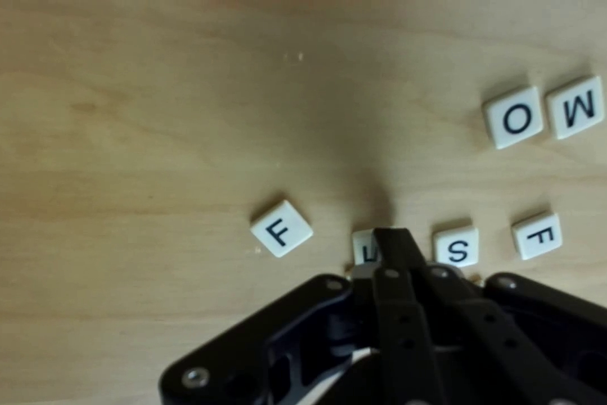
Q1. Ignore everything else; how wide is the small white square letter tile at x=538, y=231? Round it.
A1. 2 centimetres

